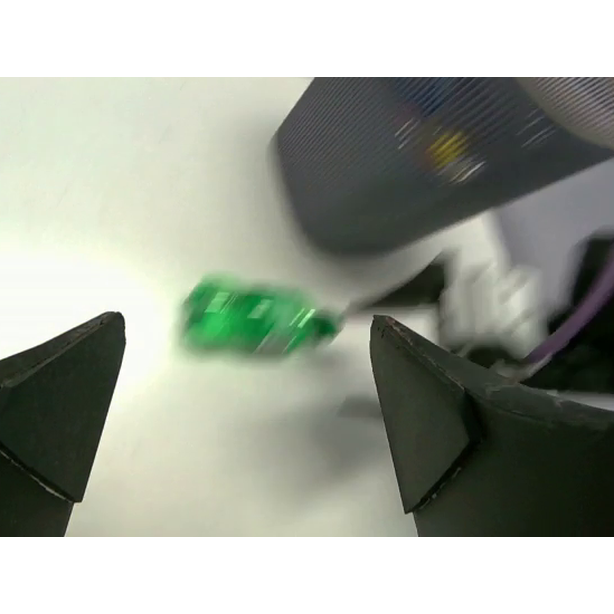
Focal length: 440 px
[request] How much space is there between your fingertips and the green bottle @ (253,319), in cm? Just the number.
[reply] 25.9
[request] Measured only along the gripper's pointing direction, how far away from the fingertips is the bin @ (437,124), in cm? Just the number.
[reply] 22.9
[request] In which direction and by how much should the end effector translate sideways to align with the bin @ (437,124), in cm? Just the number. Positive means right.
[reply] 14.3
